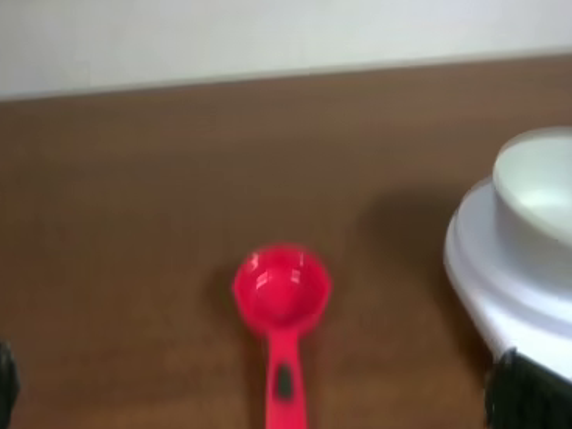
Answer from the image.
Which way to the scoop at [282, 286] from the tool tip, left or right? For alignment with the scoop at [282, 286], the direction of travel is right.
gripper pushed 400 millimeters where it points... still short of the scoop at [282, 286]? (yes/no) no
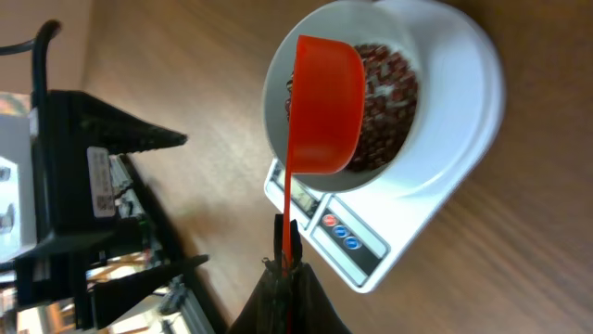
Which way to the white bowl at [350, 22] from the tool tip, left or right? For alignment with the white bowl, the direction of travel is right.
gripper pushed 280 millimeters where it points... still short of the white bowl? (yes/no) no
